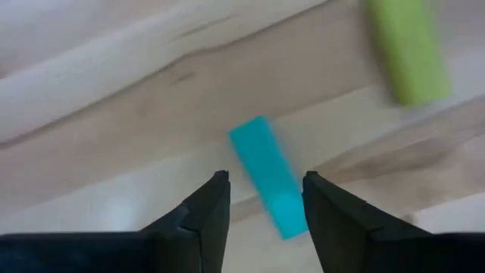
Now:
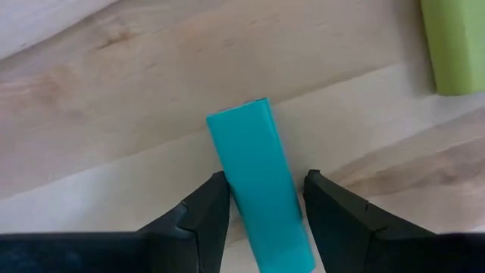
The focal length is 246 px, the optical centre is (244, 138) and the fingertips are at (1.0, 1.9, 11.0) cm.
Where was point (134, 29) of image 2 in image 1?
[195, 70]
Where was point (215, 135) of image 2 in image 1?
[235, 143]
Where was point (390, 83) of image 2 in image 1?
[365, 99]
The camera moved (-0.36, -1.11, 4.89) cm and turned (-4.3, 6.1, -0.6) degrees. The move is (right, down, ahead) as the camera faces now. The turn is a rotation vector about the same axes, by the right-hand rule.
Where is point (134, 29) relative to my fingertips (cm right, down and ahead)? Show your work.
In image 1: (195, 70)
Lens distortion: small
Corrected for the turn = (195, 70) rotated by (4.3, -6.1, 0.6) degrees = (166, 47)
Disparity in x = 166 - 134 = 32 px
Pixels from centre = 166 - 244 = -78 px
Depth = (focal length * move right - pixels from centre * move ahead) / disparity = (246 * (-0.36) - (-78) * 4.89) / 32 = (-88.56 - (-381.42)) / 32 = 292.86 / 32 = 9.2 cm
Right of the camera = (x - centre x) * depth / focal length = (134 - 244) * 9.2 / 246 = -4.1 cm
Down from the camera = (y - centre y) * depth / focal length = (29 - 138) * 9.2 / 246 = -4.1 cm
From the fingertips = (right, down, depth) - fingertips = (-4.1, -4.1, 9.2) - (1.0, 1.9, 11.0) = (-5.1, -6.0, -1.8) cm
Between the fingers? no
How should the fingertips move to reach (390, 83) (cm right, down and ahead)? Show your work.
In image 1: (365, 99)
Lens distortion: small
Corrected for the turn = (365, 99) rotated by (4.3, -6.1, 0.6) degrees = (336, 83)
Disparity in x = 336 - 390 = -54 px
Pixels from centre = 336 - 244 = 92 px
Depth = (focal length * move right - pixels from centre * move ahead) / disparity = (246 * (-0.36) - 92 * 4.89) / (-54) = (-88.56 - 449.88) / (-54) = -538.44 / (-54) = 10.0 cm
Right of the camera = (x - centre x) * depth / focal length = (390 - 244) * 10.0 / 246 = 5.9 cm
Down from the camera = (y - centre y) * depth / focal length = (83 - 138) * 10.0 / 246 = -2.2 cm
From the fingertips = (right, down, depth) - fingertips = (5.9, -2.2, 10.0) - (1.0, 1.9, 11.0) = (4.9, -4.1, -1.0) cm
Between the fingers? no
